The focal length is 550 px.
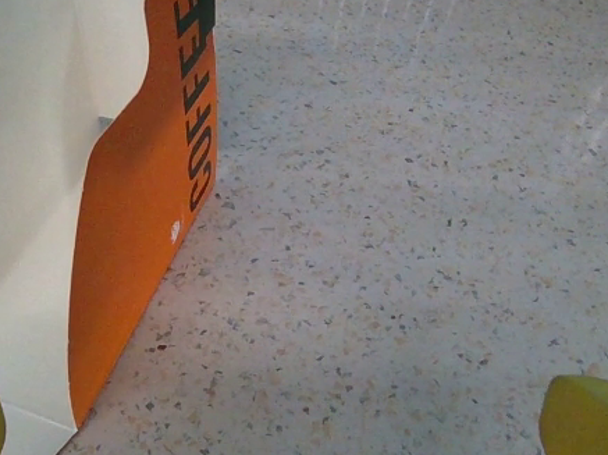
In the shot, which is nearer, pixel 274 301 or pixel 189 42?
pixel 189 42

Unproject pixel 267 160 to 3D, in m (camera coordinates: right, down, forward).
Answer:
(-0.017, -0.031, 0.250)

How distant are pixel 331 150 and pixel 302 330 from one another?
98mm

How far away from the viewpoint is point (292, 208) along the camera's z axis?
233mm

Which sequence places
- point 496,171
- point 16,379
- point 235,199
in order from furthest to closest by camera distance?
point 496,171 → point 235,199 → point 16,379

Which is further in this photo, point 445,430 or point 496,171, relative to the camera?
point 496,171

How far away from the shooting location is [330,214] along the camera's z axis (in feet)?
0.765

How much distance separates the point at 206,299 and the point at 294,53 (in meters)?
0.172

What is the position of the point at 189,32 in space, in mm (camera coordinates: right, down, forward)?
(-34, -59, 160)

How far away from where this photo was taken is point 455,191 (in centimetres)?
25.4

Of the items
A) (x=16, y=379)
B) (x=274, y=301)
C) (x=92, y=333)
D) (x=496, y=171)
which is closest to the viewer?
(x=92, y=333)

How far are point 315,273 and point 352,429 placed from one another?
0.196 ft

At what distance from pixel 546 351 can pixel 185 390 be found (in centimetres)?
12.9

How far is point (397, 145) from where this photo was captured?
269mm

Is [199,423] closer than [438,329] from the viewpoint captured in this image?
Yes

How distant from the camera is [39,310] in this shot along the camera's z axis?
0.599 ft

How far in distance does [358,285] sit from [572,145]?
0.154m

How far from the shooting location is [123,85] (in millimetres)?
207

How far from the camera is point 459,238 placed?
235 millimetres

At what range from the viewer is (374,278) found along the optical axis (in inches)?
8.46

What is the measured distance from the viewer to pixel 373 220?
0.771 ft

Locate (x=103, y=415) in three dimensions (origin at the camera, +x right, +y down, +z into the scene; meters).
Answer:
(-0.062, 0.058, 0.166)

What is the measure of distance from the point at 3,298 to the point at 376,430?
0.134 metres
